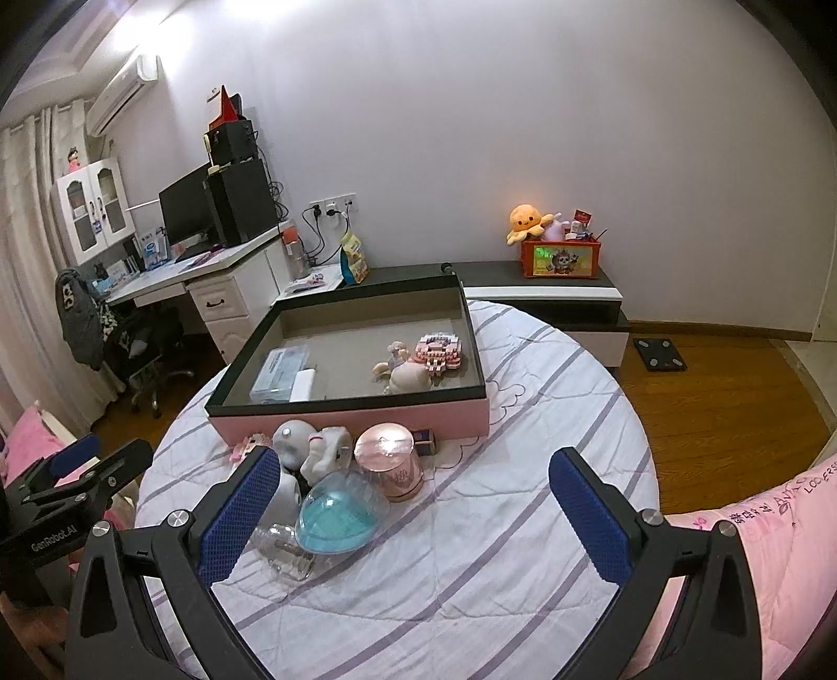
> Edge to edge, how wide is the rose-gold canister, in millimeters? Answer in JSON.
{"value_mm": 39}
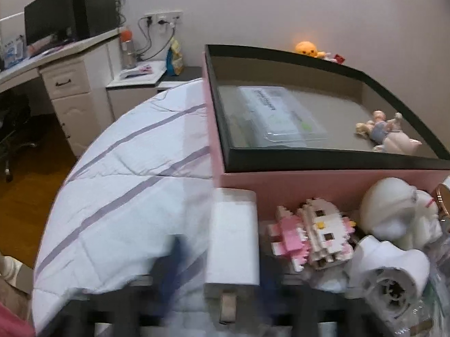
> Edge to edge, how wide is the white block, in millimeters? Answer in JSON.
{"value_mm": 21}
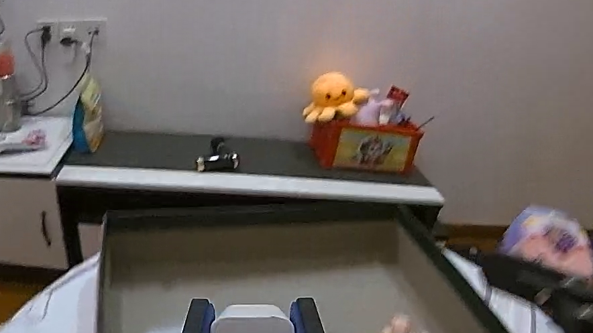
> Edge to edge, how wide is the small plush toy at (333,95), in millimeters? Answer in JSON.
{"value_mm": 150}
